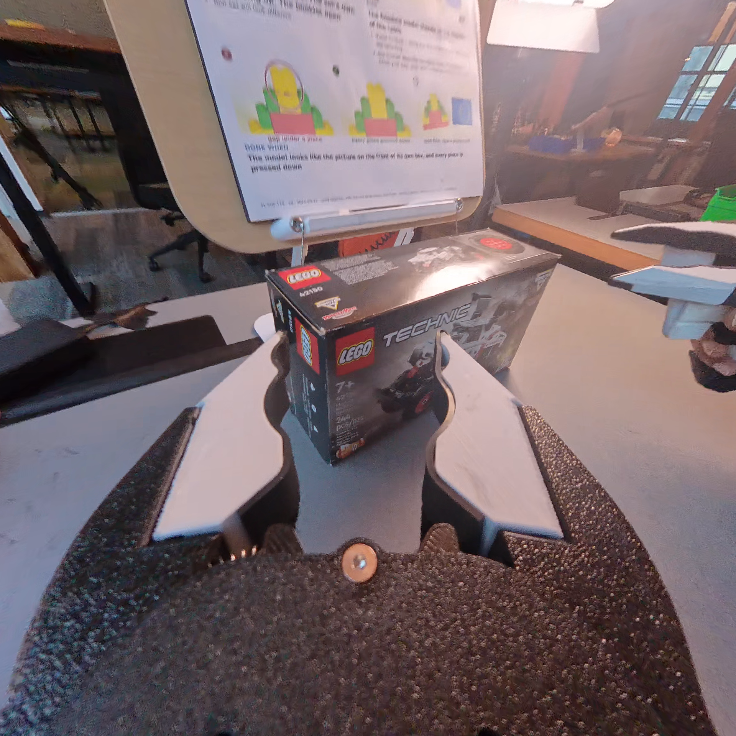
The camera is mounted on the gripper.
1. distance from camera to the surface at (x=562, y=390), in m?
~0.36 m
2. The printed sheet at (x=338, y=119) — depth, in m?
~0.26 m
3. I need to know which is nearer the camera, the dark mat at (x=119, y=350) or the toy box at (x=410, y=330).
the toy box
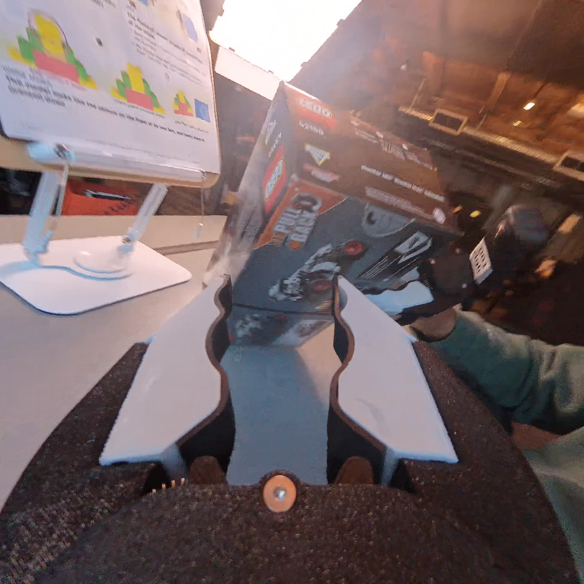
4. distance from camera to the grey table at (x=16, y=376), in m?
~0.23 m
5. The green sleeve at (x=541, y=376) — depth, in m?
~0.41 m
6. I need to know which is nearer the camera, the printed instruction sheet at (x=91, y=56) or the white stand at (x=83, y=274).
the printed instruction sheet
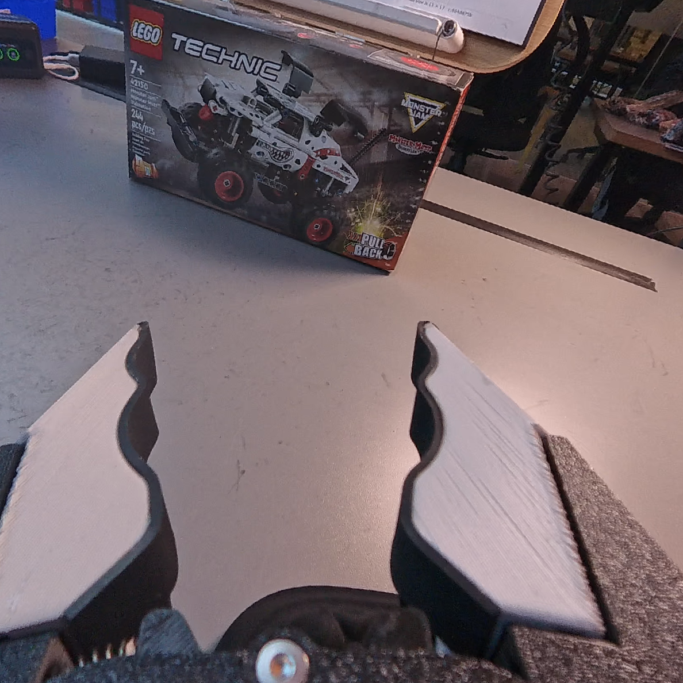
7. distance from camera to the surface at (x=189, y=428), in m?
~0.23 m
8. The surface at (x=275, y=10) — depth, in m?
~0.44 m
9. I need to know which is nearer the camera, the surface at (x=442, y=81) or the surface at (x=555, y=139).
the surface at (x=442, y=81)
